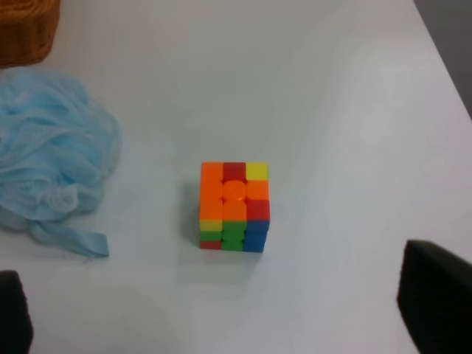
Q1. Please tell me whether the multicoloured cube at pixel (234, 209) or the basket at pixel (28, 21) is farther from the camera. Reply in plain English.
A1. It would be the basket.

Q2. How wide should I open the fingers to get around the multicoloured cube at pixel (234, 209)? Reply in plain English.
A2. About 46 mm.

